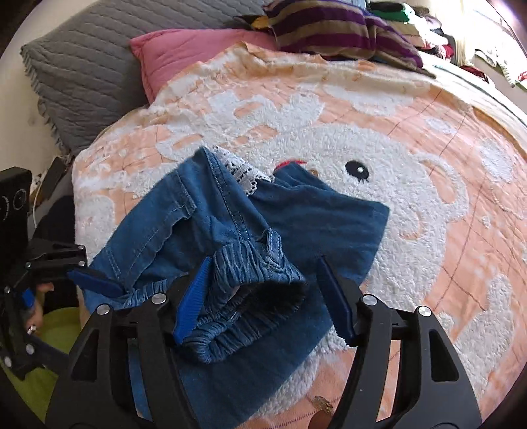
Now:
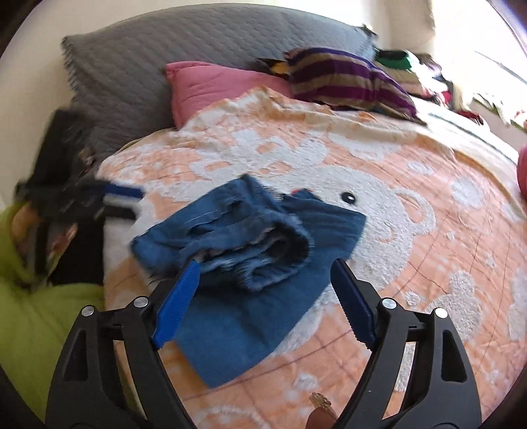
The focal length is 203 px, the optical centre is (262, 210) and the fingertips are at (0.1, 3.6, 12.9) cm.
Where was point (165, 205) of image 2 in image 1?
[125, 203]
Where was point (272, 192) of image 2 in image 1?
[244, 175]
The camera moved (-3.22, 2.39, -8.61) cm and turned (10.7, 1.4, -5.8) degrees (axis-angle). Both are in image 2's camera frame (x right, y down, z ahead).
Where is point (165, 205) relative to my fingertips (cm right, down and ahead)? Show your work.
Match in image 1: (125, 203)
Lens distortion: too large to triangulate
Depth ≈ 32.0 cm
Right of the camera ≈ -16.6 cm
Down from the camera ≈ -0.9 cm
Offset = (right, down, depth) - fingertips = (-16.6, -0.9, 32.0) - (0.1, 3.6, 12.9) = (-16.7, -4.5, 19.1) cm
Between the fingers? no
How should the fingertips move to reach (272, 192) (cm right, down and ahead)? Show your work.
Match in image 1: (244, 175)
Lens distortion: small
Without the rotation = (244, 175) rotated by (-10.7, -1.4, 5.8) degrees = (241, 211)
Parallax in x = 241 - 272 = -31 px
Pixels from centre = 241 - 262 = -21 px
Depth = (focal length · move right - pixels from centre · move ahead) / parallax = (203 · (-3.22) - (-21) · (-8.61)) / (-31) = (-653.66 - 180.81) / (-31) = -834.47 / (-31) = 26.9 cm
Right of the camera = (x - centre x) · depth / focal length = (272 - 262) · 26.9 / 203 = 1.3 cm
Down from the camera = (y - centre y) · depth / focal length = (192 - 210) · 26.9 / 203 = -2.4 cm
Offset = (right, down, depth) - fingertips = (1.3, -2.4, 26.9) - (0.1, 3.6, 12.9) = (1.2, -6.0, 14.0) cm
Between the fingers? no
